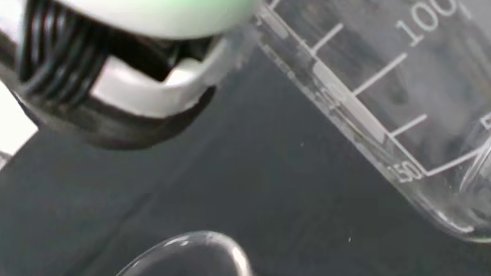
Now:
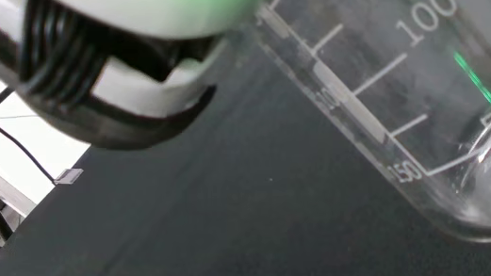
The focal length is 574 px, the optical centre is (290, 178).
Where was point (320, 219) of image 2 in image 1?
[355, 183]
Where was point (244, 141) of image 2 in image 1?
[269, 104]
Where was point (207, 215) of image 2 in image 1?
[240, 167]
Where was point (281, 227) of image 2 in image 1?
[317, 186]
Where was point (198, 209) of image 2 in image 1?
[229, 160]
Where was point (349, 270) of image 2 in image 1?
[385, 228]
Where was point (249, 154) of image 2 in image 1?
[275, 117]
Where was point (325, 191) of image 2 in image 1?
[357, 161]
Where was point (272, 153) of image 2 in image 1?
[300, 119]
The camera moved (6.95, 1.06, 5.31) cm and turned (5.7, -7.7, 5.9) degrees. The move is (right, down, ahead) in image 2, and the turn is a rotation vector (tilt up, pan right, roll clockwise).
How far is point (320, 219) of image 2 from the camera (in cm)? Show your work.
In image 1: (355, 183)
Lens distortion: small
Without the rotation = (355, 183) rotated by (-5.7, 7.7, -5.9) degrees = (438, 230)
Parallax in x = 438 - 320 = 118 px
Pixels from centre = 438 - 290 = 148 px
Depth = (focal length * move right - pixels from centre * move ahead) / parallax = (574 * 6.95 - 148 * 5.31) / 118 = (3989.3 - 785.88) / 118 = 3203.42 / 118 = 27.1 cm
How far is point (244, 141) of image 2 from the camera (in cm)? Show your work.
In image 1: (269, 104)
Lens distortion: small
Without the rotation = (269, 104) rotated by (-5.7, 7.7, -5.9) degrees = (342, 160)
Parallax in x = 342 - 244 = 98 px
Pixels from centre = 342 - 290 = 52 px
Depth = (focal length * move right - pixels from centre * move ahead) / parallax = (574 * 6.95 - 52 * 5.31) / 98 = (3989.3 - 276.12) / 98 = 3713.18 / 98 = 37.9 cm
